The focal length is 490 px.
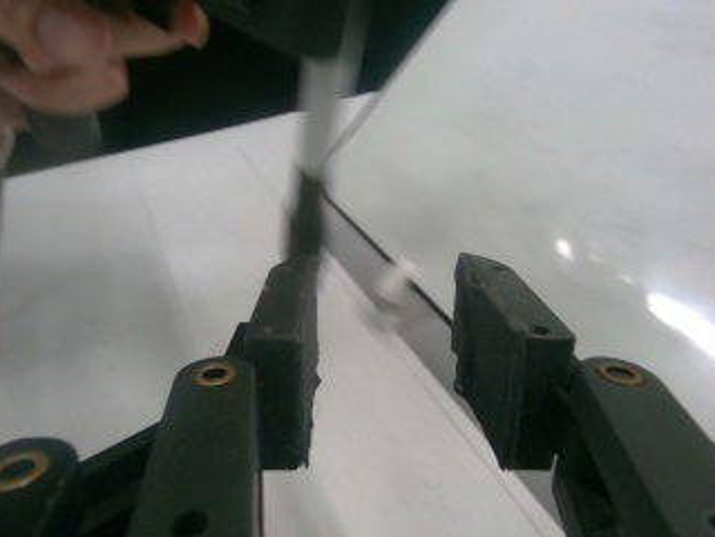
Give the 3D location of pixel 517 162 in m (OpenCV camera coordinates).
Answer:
(0.074, -0.049, 0.227)

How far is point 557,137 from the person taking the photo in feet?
0.714

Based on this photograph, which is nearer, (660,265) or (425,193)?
(660,265)

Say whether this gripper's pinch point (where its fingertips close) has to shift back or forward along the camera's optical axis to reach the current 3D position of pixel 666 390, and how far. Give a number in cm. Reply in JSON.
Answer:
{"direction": "back", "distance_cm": 4.6}

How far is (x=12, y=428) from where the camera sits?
8.78 inches

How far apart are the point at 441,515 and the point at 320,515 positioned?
4.6 centimetres

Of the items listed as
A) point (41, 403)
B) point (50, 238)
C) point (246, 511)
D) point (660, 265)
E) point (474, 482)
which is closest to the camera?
point (246, 511)

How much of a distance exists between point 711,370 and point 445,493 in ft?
0.329

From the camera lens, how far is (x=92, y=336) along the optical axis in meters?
0.268

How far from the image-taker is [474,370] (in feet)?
0.307

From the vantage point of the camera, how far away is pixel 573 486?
70mm

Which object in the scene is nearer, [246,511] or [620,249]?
[246,511]

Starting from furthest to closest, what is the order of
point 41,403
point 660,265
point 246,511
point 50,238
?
point 50,238, point 41,403, point 660,265, point 246,511

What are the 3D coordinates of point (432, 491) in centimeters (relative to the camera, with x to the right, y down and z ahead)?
(2.9, 8.7, 19.0)

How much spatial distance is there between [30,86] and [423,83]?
0.682ft

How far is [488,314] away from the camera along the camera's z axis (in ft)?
0.281

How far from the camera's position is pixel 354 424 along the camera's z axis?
216 millimetres

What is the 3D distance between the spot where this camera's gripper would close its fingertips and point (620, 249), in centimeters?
11.6

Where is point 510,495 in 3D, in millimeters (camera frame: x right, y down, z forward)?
(58, 87, 187)

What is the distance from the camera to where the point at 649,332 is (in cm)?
16.6

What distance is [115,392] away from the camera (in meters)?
0.237

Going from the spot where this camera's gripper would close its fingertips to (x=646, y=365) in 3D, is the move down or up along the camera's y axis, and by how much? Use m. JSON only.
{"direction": "down", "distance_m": 0.026}

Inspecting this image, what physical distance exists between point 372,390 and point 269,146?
0.293 metres

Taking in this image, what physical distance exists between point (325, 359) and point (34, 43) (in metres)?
0.174

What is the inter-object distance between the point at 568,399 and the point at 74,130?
0.179 m

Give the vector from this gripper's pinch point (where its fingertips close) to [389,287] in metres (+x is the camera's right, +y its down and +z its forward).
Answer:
(0.010, 0.003, 0.127)

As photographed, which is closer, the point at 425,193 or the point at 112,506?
the point at 112,506
